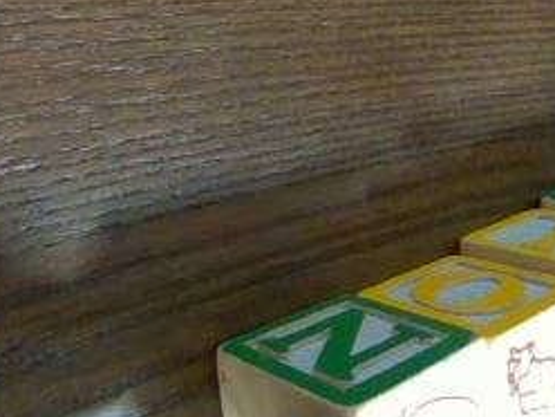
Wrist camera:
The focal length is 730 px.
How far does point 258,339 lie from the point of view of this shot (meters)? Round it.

0.11m

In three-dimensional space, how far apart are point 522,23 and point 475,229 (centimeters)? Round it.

5cm

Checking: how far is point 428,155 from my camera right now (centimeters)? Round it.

14cm

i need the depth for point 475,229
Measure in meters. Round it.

0.15m

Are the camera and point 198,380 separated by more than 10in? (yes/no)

no

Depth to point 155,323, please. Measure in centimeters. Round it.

11cm

